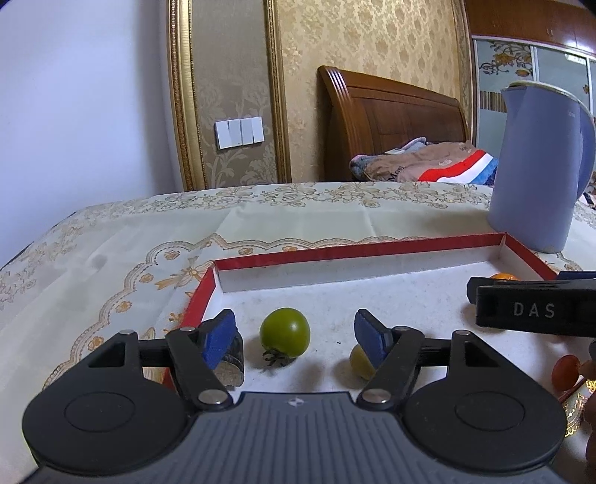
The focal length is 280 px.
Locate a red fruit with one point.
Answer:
(566, 370)

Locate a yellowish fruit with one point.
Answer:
[359, 359]

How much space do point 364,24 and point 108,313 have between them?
5.286 ft

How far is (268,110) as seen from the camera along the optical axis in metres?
0.90

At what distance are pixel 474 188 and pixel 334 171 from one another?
2.376ft

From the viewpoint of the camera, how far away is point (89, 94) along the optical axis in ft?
1.83

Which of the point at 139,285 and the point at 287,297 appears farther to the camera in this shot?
the point at 139,285

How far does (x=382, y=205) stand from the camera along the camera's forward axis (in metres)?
0.43

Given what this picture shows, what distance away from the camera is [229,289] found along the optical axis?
24.6 cm

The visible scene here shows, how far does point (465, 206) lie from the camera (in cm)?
42.0

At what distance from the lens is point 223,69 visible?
73.3cm

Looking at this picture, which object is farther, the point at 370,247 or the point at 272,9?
the point at 272,9

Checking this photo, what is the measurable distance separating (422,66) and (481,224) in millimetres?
1847

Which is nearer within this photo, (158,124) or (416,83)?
(158,124)

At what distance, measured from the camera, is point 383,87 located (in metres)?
1.22

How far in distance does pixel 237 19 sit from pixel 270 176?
1.964 feet

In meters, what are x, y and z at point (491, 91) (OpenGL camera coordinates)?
(2.404, 1.909, -2.381)

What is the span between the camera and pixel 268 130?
3.030 feet

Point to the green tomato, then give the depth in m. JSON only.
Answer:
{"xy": [285, 333], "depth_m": 0.170}

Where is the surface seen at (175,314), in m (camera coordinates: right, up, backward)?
(-0.104, -0.058, -0.221)
